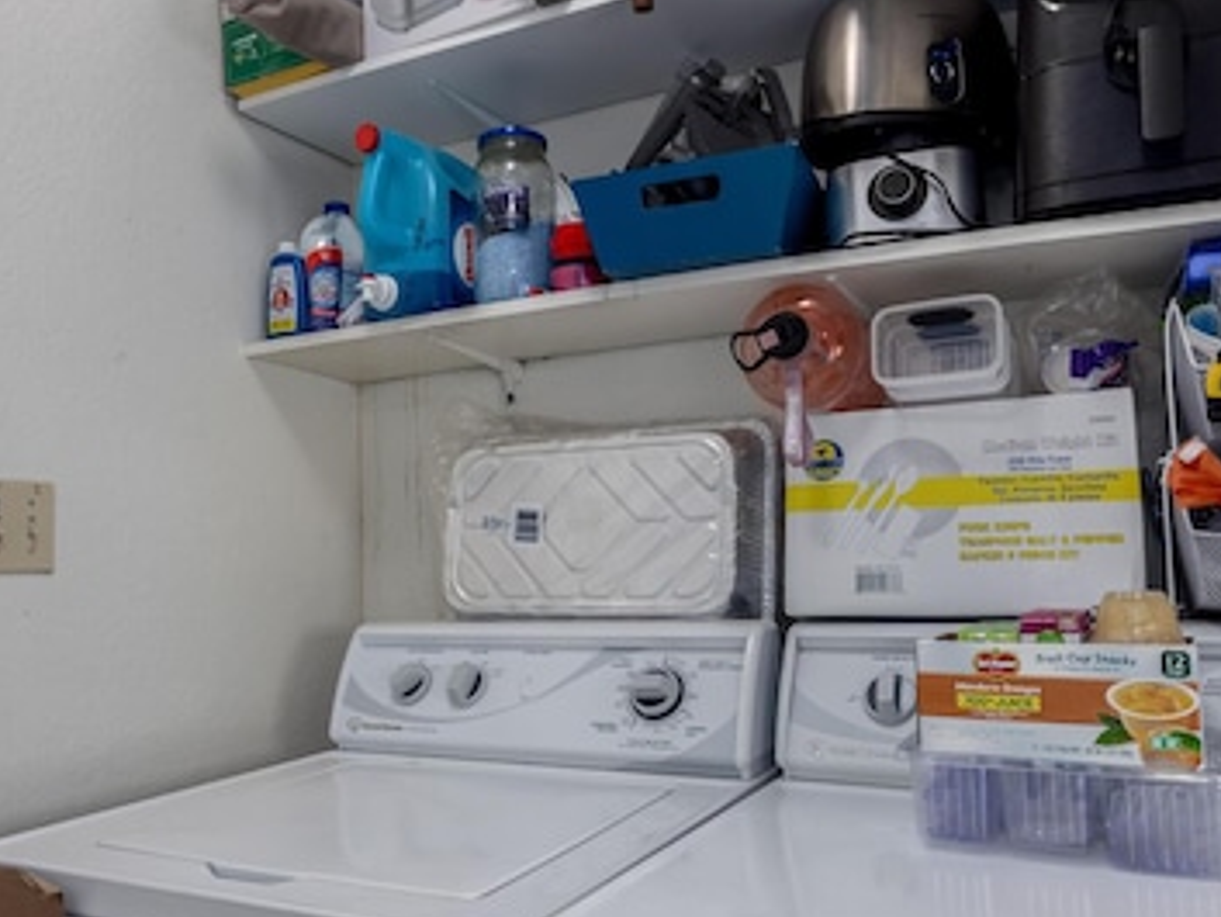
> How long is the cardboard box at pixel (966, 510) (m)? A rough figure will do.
around 0.42 m
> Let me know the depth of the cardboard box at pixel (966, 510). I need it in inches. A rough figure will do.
around 57 in
